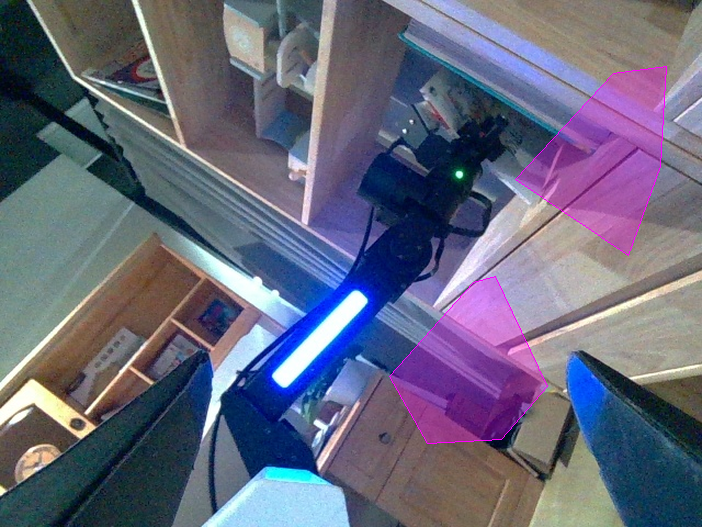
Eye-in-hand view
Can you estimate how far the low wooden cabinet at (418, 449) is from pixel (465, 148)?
137.4 cm

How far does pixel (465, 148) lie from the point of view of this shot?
51.4 cm

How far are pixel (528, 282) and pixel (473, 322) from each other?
23.0 cm

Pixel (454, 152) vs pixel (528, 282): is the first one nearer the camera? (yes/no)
yes

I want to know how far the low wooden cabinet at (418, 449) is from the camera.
161.5 cm

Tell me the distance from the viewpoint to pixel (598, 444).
9.0 cm

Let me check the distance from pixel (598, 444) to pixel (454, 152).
46.7 cm

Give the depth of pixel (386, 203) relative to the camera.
51.0 cm

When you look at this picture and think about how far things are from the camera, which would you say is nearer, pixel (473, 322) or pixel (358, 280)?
pixel (358, 280)

